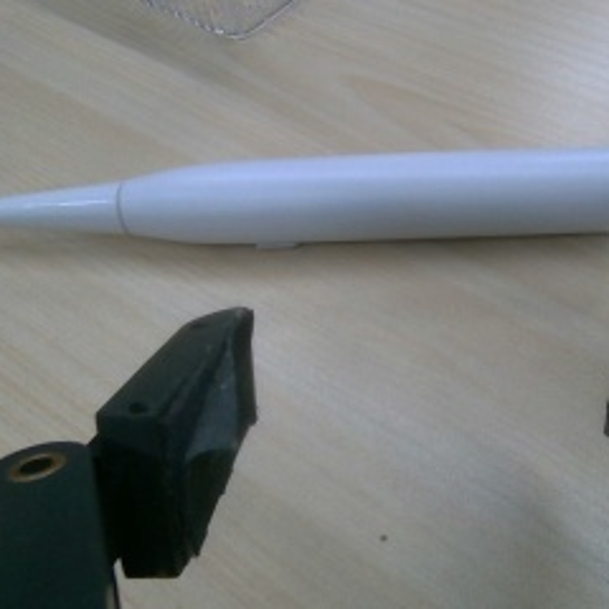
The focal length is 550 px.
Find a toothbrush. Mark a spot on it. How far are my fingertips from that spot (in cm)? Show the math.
Where the fingertips would meet: pixel (428, 346), depth ≈ 11.2 cm
Toothbrush: pixel (267, 196), depth ≈ 15.9 cm
Forward = object depth − fingertip depth = 15.9 − 11.2 = 4.7 cm
Right of the fingertips ≈ -4.2 cm
Down from the fingertips ≈ -4.0 cm
Total distance = √(forward² + right² + down²) = √(4.7² + (-4.2)² + (-4.0)²) = 7.5 cm
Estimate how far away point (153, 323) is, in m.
0.159
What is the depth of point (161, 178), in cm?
16.1
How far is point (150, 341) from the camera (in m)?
0.156
